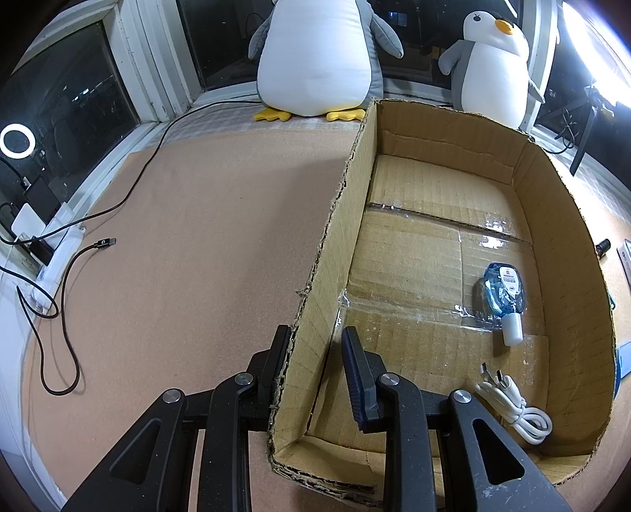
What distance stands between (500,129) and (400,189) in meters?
0.127

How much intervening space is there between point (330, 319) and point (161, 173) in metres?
0.298

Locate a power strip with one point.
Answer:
(59, 252)

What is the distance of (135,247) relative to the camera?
19.2 centimetres

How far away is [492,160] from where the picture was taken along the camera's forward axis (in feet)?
0.582

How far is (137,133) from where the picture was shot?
0.338 metres

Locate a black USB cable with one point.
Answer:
[60, 315]

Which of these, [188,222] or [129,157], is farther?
[129,157]

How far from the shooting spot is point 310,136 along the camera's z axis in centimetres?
25.6

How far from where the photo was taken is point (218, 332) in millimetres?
143

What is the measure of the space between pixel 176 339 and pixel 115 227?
0.193 m

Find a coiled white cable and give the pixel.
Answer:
[517,410]

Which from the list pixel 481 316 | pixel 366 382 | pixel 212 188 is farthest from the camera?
pixel 212 188

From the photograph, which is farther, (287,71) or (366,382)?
(287,71)

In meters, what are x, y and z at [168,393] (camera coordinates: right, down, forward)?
(-0.052, 0.044, 0.065)

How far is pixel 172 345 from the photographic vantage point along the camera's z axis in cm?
14.0

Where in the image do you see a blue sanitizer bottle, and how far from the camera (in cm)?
(503, 295), 11.7 cm

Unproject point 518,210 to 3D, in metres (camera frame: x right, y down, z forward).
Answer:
(0.190, -0.054, 0.167)

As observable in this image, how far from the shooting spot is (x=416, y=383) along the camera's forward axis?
112 millimetres

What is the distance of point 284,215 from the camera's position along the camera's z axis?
0.190 meters

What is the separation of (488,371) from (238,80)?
587 mm
